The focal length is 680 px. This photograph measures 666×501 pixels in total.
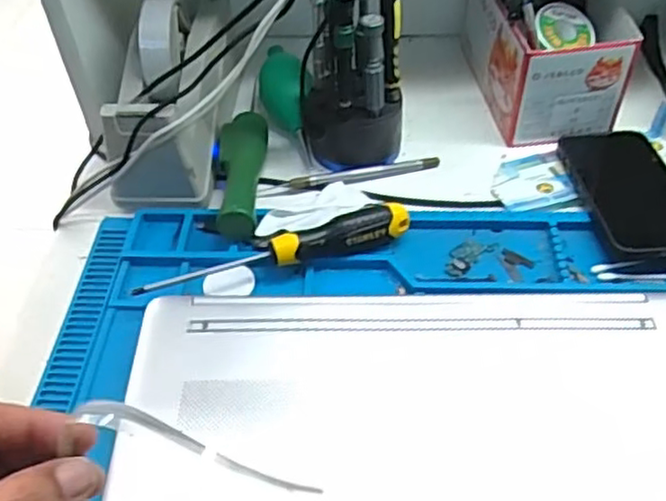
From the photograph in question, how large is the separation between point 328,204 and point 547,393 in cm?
22.4

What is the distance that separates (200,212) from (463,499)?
11.84 inches

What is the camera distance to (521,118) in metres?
0.579

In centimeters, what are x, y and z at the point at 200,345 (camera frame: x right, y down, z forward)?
(-8.5, 6.1, 43.1)

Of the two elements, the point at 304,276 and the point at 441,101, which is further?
the point at 441,101

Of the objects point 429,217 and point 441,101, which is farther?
point 441,101

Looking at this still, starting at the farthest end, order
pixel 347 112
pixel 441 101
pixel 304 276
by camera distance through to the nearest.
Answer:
pixel 441 101 > pixel 347 112 > pixel 304 276

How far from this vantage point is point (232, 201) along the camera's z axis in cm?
51.5

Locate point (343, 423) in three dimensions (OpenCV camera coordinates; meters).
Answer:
(0.006, 0.104, 0.406)

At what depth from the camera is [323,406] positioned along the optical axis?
1.367ft

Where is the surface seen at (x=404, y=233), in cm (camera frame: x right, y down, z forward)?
(5.5, -1.3, 51.9)

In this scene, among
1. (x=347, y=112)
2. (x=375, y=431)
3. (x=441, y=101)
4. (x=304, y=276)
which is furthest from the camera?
(x=441, y=101)

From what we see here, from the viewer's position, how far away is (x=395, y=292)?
1.597 ft

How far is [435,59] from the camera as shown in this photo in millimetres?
702

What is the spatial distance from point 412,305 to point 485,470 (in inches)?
5.12

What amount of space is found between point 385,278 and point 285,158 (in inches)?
6.71

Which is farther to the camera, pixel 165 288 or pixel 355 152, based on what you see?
pixel 355 152

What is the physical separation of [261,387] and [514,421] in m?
0.153

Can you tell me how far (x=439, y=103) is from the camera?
0.653 meters

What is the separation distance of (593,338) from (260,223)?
0.830 ft

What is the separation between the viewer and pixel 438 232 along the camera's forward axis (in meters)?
0.525

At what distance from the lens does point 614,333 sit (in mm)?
425

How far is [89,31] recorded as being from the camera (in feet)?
1.838
